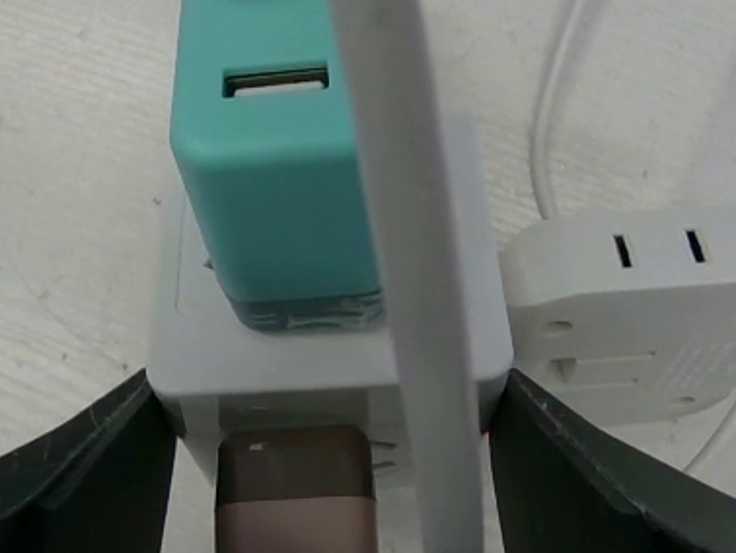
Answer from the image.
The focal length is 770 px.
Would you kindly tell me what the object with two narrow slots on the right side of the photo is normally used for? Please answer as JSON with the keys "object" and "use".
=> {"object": "power outlet block", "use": "supplying electricity to devices plugged into it"}
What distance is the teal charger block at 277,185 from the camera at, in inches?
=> 4.2 inches
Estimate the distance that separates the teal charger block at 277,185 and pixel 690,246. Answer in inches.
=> 3.0 inches
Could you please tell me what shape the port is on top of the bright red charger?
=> The charger with the port on top is actually teal rather than red, and its port is rectangular.
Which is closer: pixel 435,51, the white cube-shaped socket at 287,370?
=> the white cube-shaped socket at 287,370
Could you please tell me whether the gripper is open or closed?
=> The gripper is closed around an object, which keeps its two fingers apart.
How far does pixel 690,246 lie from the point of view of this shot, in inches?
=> 5.4 inches
